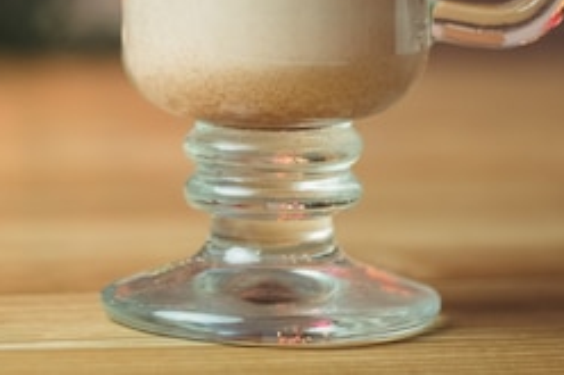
1. What's the distance between the point at x=333, y=94 and the mug foot base at x=274, y=303?
approximately 47 mm
2. What's the depth of the mug foot base in this frame?
approximately 654 mm
3. Determine whether the point at x=305, y=235 is located at a distance greater than 410 mm from the camera. Answer yes or no.
yes
4. what is distance between the point at x=305, y=235 and the point at x=301, y=219
approximately 4 mm
5. How far from the camera would you say the point at x=333, y=94 is?
approximately 645 mm
6. What is the distance between the camera and the point at x=301, y=219?
approximately 658 mm
7. Can you tell how far the point at x=258, y=96 is from the camera?
approximately 642 mm
